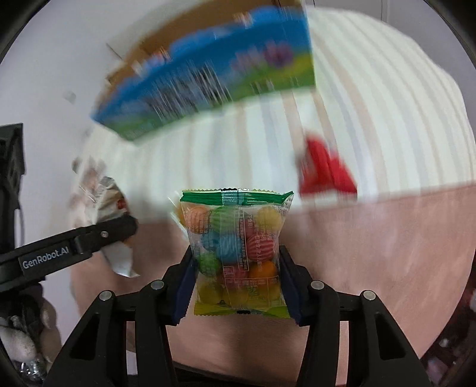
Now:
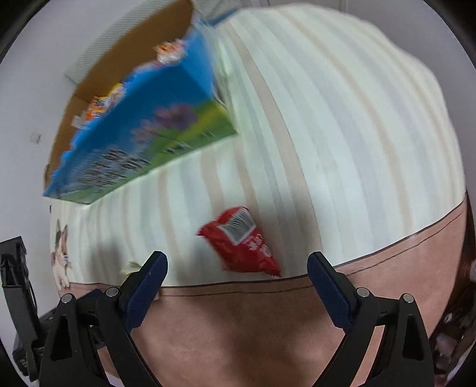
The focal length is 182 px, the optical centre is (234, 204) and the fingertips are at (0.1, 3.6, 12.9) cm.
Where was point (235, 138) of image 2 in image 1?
[313, 89]
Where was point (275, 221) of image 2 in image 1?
[352, 154]
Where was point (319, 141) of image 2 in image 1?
[380, 102]
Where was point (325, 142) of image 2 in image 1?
[384, 104]
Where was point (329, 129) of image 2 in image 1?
[385, 97]
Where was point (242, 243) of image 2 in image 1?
[335, 161]
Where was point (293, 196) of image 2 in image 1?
[365, 136]
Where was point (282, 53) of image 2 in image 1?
[345, 41]
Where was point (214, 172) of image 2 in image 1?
[295, 112]
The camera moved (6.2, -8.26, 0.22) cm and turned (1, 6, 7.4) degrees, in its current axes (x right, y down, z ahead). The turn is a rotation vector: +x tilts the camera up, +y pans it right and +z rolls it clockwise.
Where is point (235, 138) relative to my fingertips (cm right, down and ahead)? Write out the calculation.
Same point in image 1: (313, 89)
Lens distortion: too large to triangulate
Depth ≈ 19.7 cm
Right of the camera ≈ 0.1 cm
Down from the camera ≈ -7.5 cm
Offset = (right, down, depth) − fingertips = (0.1, -7.5, 19.7) − (0.1, 3.6, 12.9) = (0.0, -11.1, 6.8) cm
Between the fingers? no
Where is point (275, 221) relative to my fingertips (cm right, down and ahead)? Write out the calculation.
Same point in image 1: (352, 154)
Lens distortion: too large to triangulate
Depth ≈ 17.4 cm
Right of the camera = (x − centre x) × depth / focal length = (275 − 234) × 17.4 / 182 = 3.9 cm
Down from the camera = (y − centre y) × depth / focal length = (221 − 204) × 17.4 / 182 = 1.6 cm
Offset = (right, down, depth) − fingertips = (3.9, 1.6, 17.4) − (0.1, 3.6, 12.9) = (3.8, -2.0, 4.5) cm
Between the fingers? no
